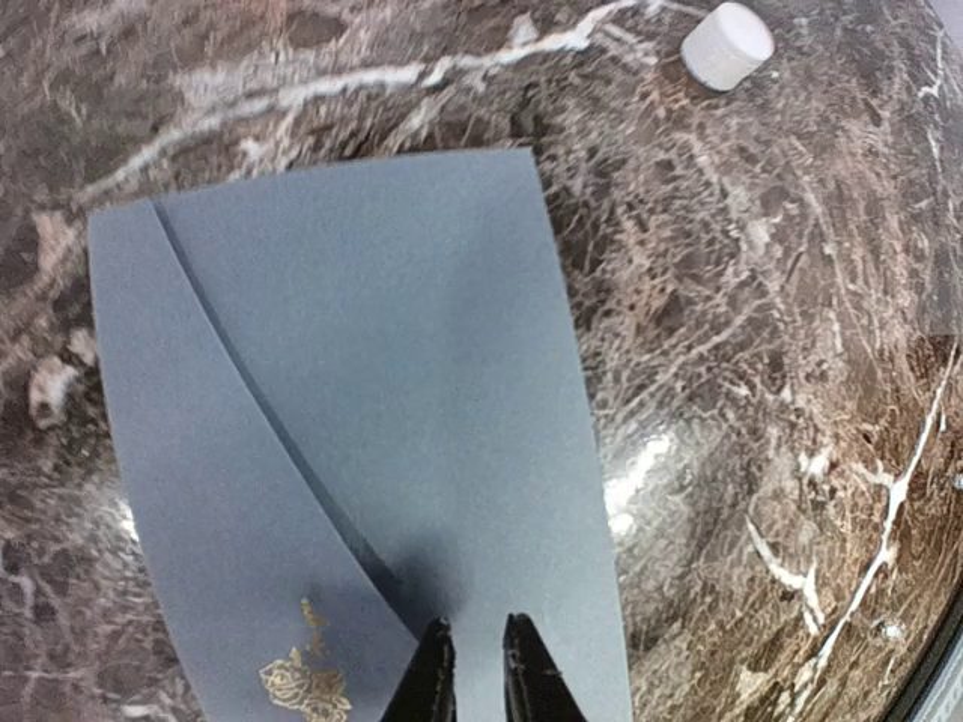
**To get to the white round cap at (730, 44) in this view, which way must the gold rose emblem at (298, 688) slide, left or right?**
right

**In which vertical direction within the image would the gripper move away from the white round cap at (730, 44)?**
down

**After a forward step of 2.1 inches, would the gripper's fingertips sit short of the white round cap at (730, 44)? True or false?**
true

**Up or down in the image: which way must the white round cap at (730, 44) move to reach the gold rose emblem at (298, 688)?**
down

